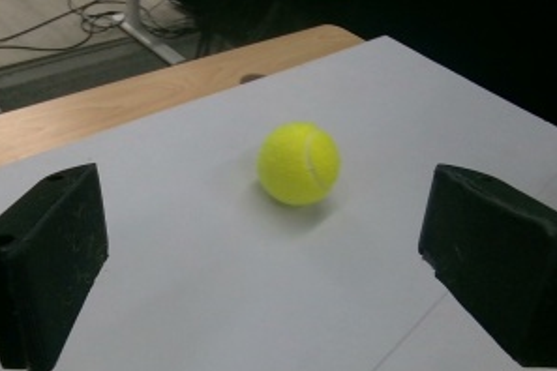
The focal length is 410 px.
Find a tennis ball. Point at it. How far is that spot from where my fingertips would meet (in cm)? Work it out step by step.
Where the fingertips would meet: at (256, 205), depth ≈ 10.8 cm
Tennis ball: at (297, 156), depth ≈ 30.1 cm
Ahead = object depth − fingertip depth = 30.1 − 10.8 = 19.3 cm
Right of the fingertips ≈ 3.9 cm
Down from the fingertips ≈ -4.5 cm
Distance = √(ahead² + right² + down²) = √(19.3² + 3.9² + (-4.5)²) = 20.2 cm
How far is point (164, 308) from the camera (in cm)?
26.6
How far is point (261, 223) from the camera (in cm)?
32.6
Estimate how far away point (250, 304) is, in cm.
27.6
